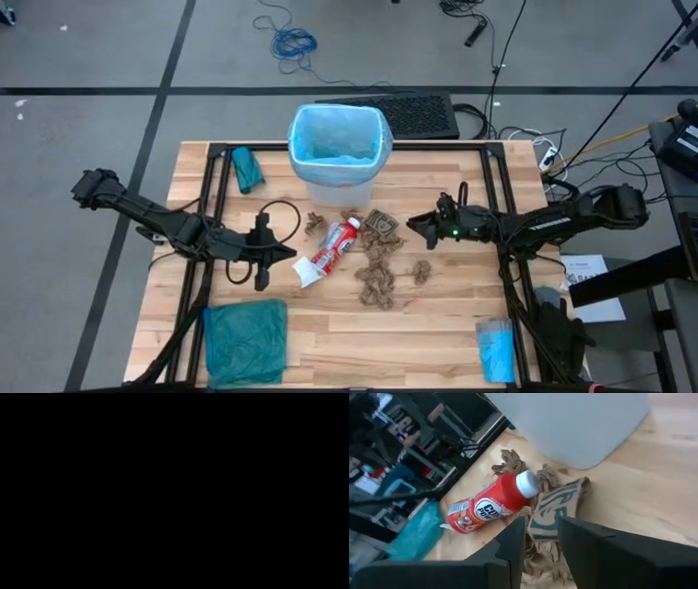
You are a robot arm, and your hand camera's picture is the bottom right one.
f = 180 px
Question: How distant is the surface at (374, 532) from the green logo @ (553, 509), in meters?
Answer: That's roughly 0.67 m.

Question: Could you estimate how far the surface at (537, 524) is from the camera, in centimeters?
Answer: Roughly 19 cm.

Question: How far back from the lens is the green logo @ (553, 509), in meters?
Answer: Approximately 0.19 m.

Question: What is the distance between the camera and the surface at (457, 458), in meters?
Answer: It's 0.62 m away.

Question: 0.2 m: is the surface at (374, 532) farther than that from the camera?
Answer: yes

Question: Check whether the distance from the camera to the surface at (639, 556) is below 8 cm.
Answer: yes

